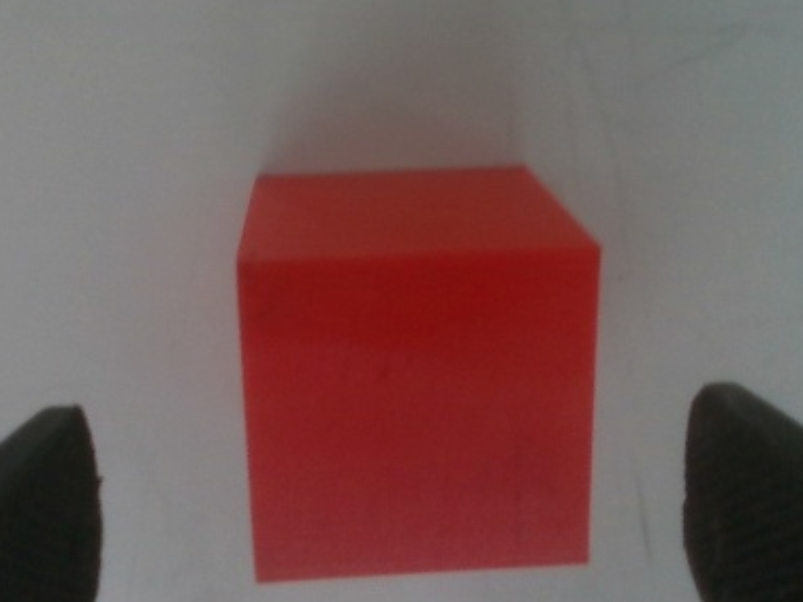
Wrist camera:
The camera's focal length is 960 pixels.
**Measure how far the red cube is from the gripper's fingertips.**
13 mm

